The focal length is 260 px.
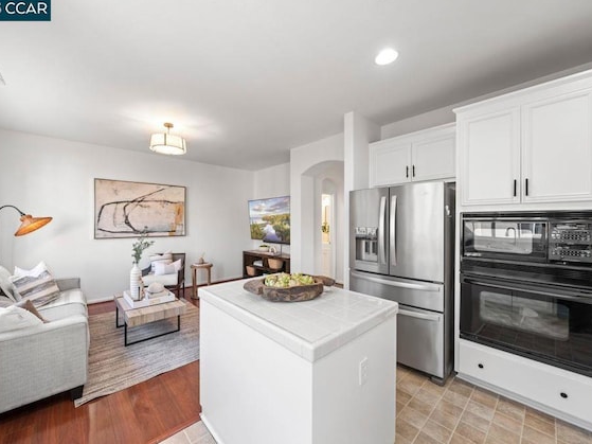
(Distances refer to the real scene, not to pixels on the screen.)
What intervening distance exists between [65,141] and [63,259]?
6.00 feet

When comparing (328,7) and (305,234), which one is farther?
(305,234)

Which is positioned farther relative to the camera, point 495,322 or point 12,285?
point 12,285

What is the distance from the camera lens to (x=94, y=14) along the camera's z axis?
4.87 feet

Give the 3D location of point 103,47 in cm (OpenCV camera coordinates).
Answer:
(-141, -127, 178)

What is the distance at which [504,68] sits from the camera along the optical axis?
225cm

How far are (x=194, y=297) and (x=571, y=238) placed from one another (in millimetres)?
4628

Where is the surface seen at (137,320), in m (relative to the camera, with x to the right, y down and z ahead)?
(-1.63, 1.00, 2.53)

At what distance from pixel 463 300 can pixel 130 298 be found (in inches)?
136

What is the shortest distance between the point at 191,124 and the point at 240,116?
2.44 ft

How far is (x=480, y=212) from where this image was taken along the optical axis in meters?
2.19

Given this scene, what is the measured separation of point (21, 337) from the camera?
1.69m

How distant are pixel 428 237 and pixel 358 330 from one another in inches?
57.5

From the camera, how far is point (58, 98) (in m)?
2.51

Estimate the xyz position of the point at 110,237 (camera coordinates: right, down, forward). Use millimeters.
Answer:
(-3158, 268, 4179)

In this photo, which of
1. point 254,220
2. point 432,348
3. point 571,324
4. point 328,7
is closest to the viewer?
point 328,7

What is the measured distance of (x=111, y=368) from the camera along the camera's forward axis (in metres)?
2.31

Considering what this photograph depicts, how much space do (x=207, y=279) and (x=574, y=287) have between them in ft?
17.3

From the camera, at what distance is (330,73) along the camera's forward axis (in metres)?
2.24

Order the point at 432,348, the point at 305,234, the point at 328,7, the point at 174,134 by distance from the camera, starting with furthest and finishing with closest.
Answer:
the point at 305,234 > the point at 174,134 > the point at 432,348 > the point at 328,7

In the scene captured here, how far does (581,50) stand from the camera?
2050mm

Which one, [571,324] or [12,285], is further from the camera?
[12,285]

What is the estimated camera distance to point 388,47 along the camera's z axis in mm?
1919
